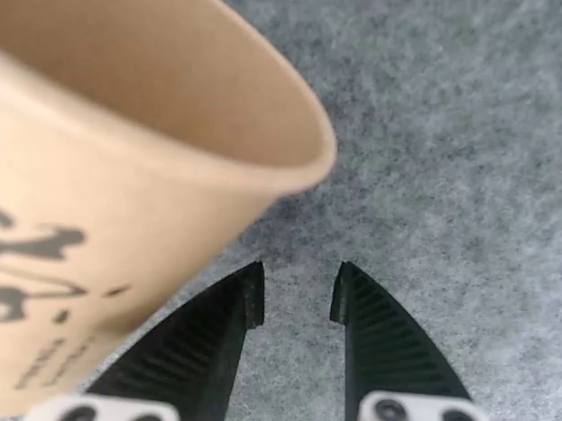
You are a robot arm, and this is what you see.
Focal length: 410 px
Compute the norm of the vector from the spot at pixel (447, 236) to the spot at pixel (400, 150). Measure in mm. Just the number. 32
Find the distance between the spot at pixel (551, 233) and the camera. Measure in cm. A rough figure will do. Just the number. 12
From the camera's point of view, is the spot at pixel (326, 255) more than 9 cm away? Yes
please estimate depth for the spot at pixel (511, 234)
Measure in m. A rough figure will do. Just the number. 0.12
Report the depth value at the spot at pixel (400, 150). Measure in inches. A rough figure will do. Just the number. 4
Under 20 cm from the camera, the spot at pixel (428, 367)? Yes
